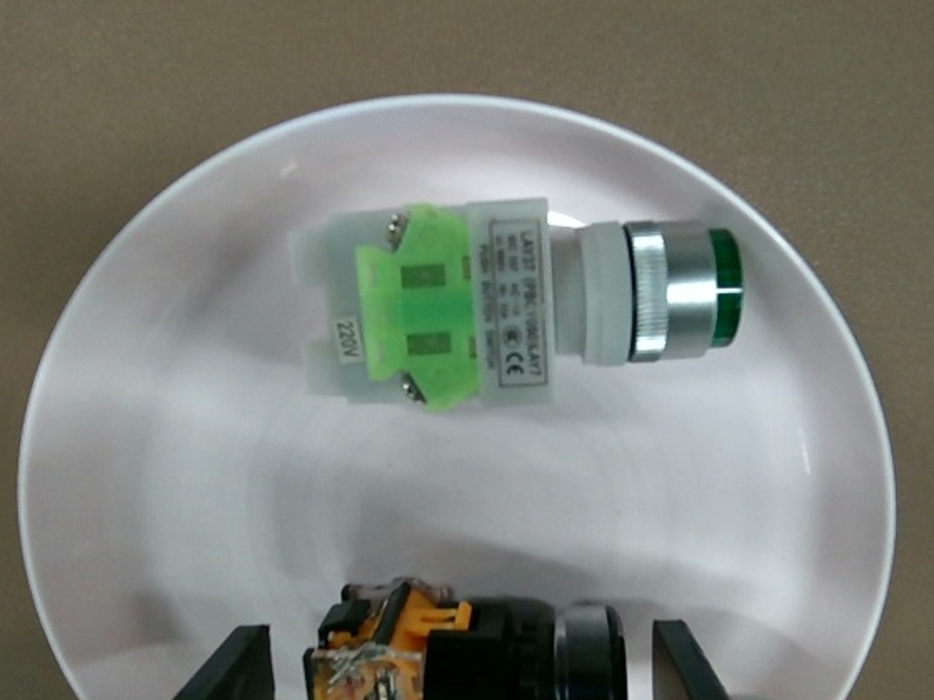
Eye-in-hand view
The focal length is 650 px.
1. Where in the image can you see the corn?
No corn visible.
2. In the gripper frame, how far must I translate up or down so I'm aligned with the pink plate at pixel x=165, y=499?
37 millimetres up.
